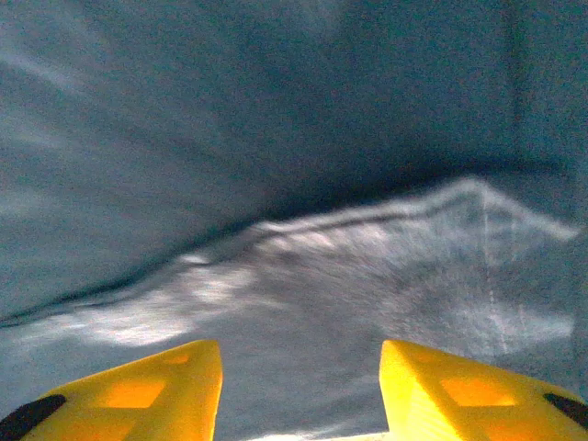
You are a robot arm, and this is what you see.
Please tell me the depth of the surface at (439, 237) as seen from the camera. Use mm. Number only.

103

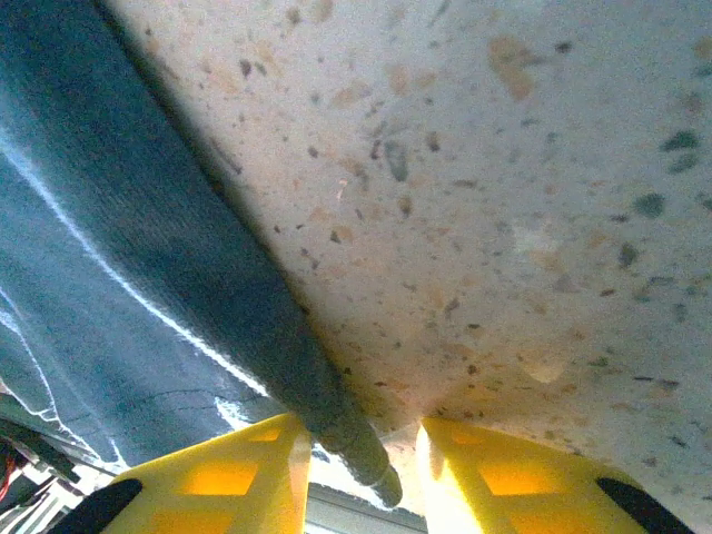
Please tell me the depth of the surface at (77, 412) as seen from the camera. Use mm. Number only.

139

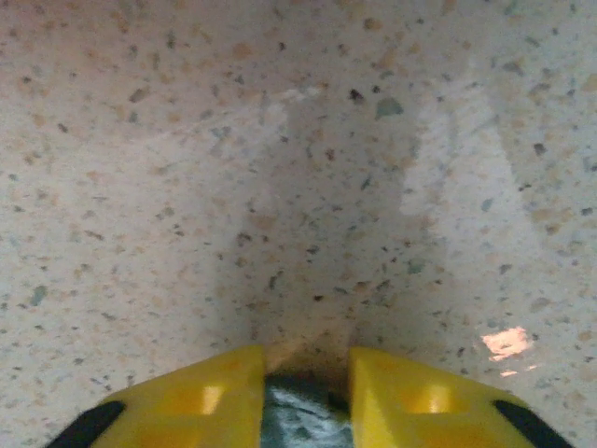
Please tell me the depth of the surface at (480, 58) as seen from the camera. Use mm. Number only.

71

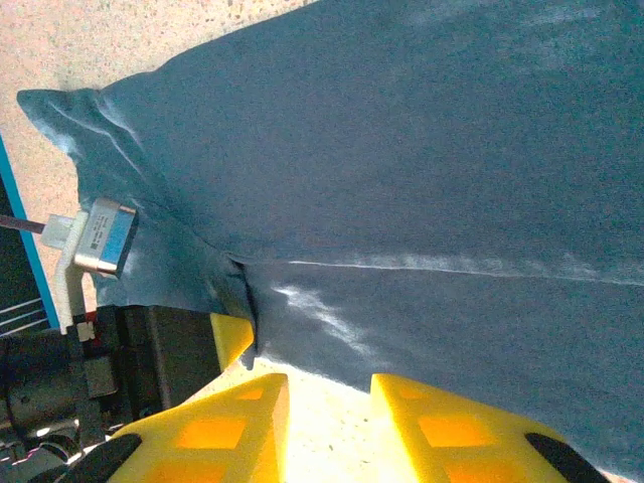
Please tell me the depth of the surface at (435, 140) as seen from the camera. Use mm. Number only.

172

